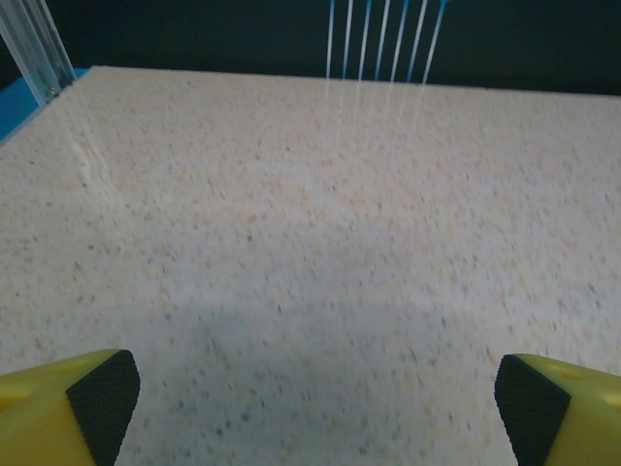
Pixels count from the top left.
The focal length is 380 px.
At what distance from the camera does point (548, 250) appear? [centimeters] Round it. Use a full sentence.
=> The estimated depth of point (548, 250) from the camera is 25 centimeters.
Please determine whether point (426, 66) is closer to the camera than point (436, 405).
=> no
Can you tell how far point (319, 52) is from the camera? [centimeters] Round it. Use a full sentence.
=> The camera depth at point (319, 52) is 42 centimeters.
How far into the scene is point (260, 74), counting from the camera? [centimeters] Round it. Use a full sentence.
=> The estimated depth of point (260, 74) from the camera is 44 centimeters.
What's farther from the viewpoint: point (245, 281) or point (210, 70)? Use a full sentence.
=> Of point (245, 281) and point (210, 70), the camera is farther from point (210, 70).
